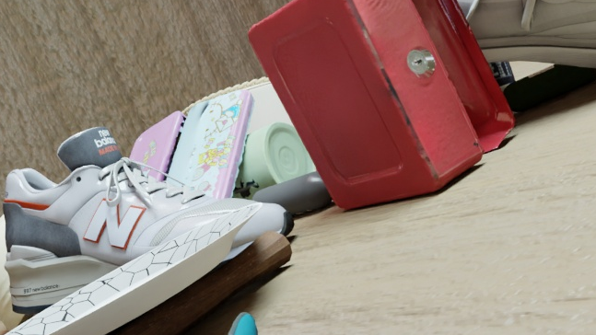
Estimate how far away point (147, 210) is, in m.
0.591
